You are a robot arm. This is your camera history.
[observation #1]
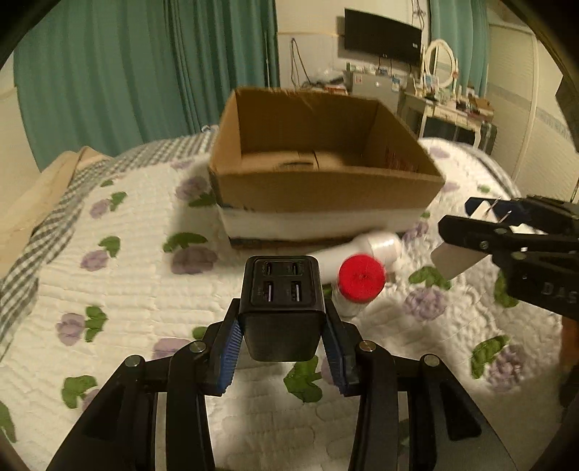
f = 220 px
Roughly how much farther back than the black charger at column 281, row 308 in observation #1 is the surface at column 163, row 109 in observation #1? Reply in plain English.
That's about 1250 mm.
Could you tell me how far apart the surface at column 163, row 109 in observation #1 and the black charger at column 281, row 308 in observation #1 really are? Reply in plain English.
Around 1935 mm, point to point.
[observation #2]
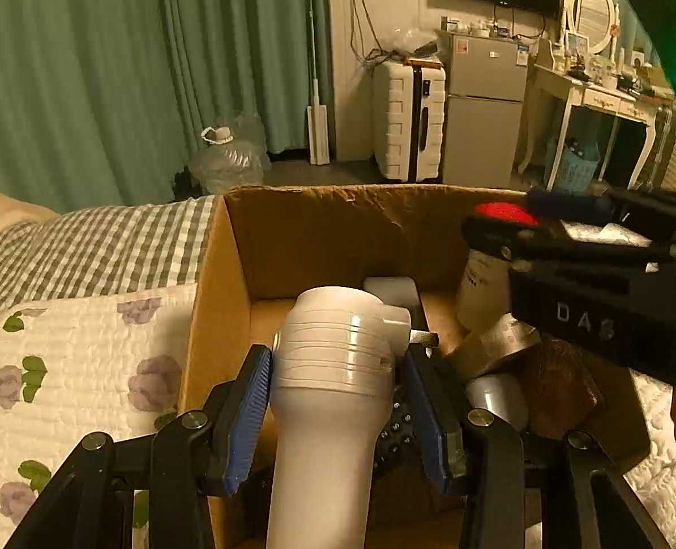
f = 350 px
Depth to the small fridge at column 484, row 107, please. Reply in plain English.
About 1391 mm from the camera.
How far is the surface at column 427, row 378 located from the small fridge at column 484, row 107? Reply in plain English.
Close to 1665 mm.
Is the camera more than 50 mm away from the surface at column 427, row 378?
Yep
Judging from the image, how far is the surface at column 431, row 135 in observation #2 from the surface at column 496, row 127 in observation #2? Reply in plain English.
Somewhere around 342 mm.
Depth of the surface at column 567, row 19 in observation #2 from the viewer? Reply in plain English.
Roughly 1201 mm.
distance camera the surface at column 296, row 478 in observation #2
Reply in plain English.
I'd estimate 87 mm.
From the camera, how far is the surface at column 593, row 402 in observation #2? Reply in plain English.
149 mm.
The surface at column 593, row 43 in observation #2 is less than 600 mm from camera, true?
Nope
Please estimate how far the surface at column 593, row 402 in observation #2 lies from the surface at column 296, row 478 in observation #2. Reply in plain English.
They're about 169 mm apart.
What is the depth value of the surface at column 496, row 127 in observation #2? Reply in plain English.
That's 1457 mm.
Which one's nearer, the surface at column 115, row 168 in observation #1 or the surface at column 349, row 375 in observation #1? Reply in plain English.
The surface at column 349, row 375 in observation #1 is nearer.
